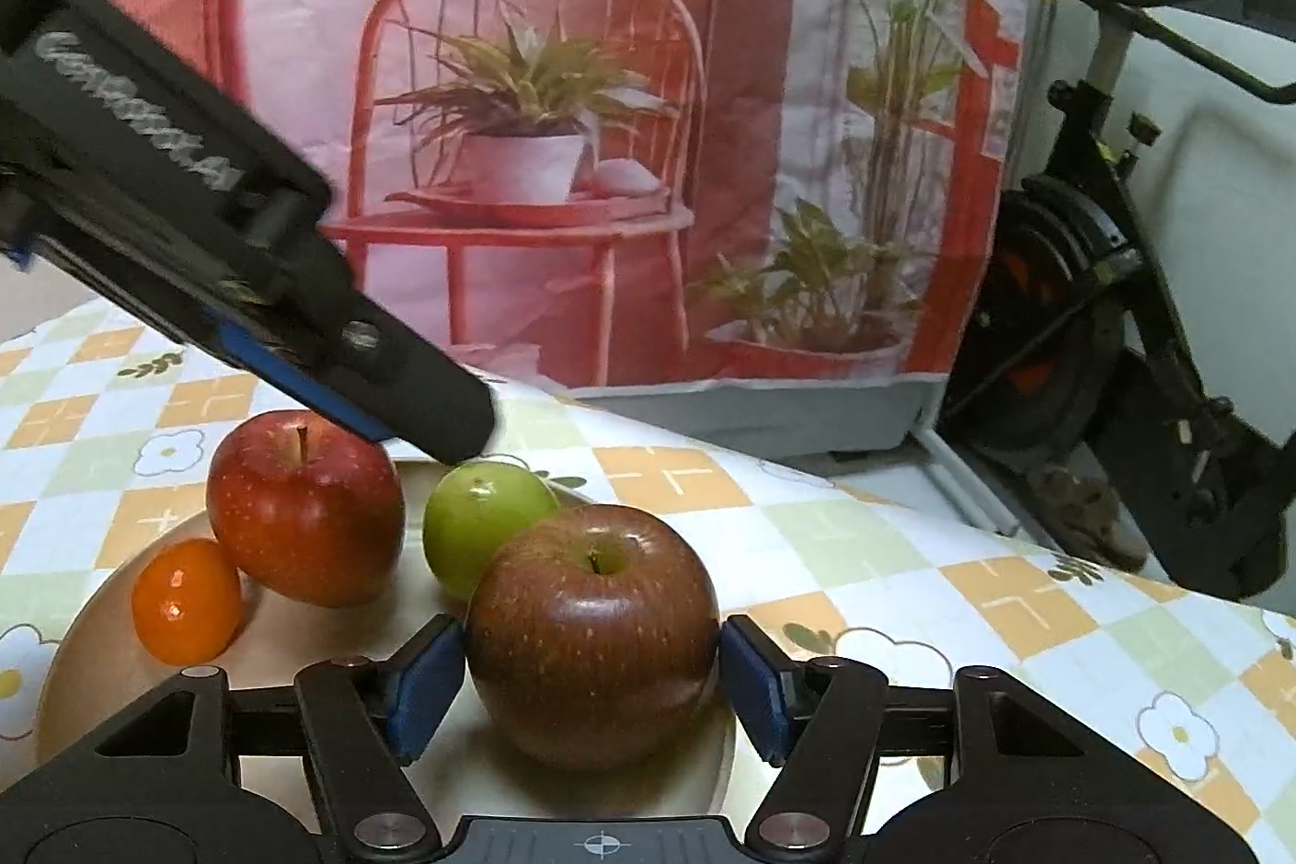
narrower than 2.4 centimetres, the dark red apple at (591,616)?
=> No
